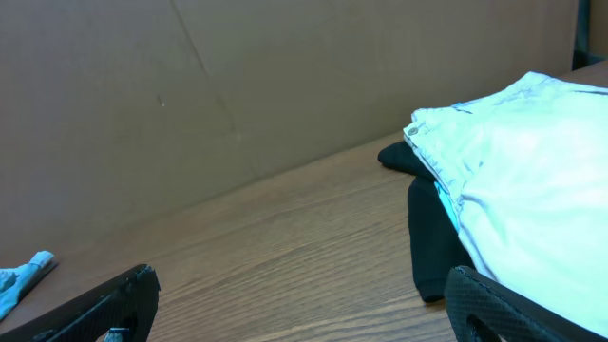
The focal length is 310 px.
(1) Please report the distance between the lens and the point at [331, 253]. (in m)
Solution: 0.382 m
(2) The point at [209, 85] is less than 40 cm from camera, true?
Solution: No
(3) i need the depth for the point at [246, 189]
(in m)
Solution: 0.648 m
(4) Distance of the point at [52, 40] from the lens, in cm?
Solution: 50.4 cm
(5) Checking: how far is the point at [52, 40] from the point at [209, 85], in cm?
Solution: 25.7 cm
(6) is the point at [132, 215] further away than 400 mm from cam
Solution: Yes
